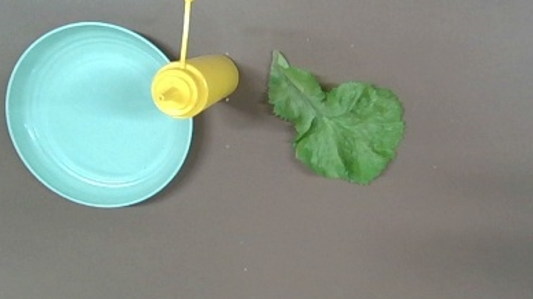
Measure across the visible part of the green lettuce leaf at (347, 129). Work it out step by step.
Physical span ≈ 14.5 cm
Edge pixels: (270, 103), (396, 146)
Apparent span = √((396 − 270)² + (146 − 103)²) = 133 px
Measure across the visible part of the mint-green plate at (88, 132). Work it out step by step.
Physical span ≈ 19.9 cm
Edge pixels: (60, 27), (131, 204)
Apparent span = √((131 − 60)² + (204 − 27)²) = 191 px
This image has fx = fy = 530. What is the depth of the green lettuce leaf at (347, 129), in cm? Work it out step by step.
Depth = focal length × physical span ÷ apparent span = 530 × 14.5 ÷ 133 = 57.8 cm
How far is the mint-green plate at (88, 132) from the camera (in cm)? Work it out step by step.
Depth = focal length × physical span ÷ apparent span = 530 × 19.9 ÷ 191 = 55.2 cm
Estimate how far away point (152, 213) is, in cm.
60.8
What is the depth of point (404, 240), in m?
0.612
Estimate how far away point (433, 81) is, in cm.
57.5
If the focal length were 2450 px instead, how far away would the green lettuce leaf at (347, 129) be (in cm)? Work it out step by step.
Depth = focal length × physical span ÷ apparent span = 2450 × 14.5 ÷ 133 = 267.1 cm
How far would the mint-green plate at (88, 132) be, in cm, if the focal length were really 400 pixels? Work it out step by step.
Depth = focal length × physical span ÷ apparent span = 400 × 19.9 ÷ 191 = 41.7 cm
